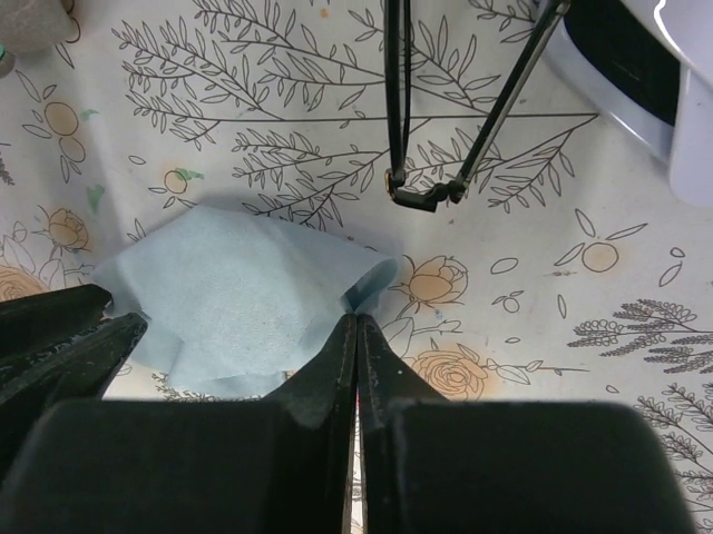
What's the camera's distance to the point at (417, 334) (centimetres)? Estimated at 14.9 centimetres.
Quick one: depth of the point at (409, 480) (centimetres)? About 3.0 centimetres.
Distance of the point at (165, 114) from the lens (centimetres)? 13.3 centimetres from the camera.
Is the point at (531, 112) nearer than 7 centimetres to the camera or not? No
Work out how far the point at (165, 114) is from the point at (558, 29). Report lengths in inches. ~4.3 inches
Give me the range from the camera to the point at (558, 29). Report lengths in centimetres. The camera is 9.7 centimetres from the point at (558, 29).
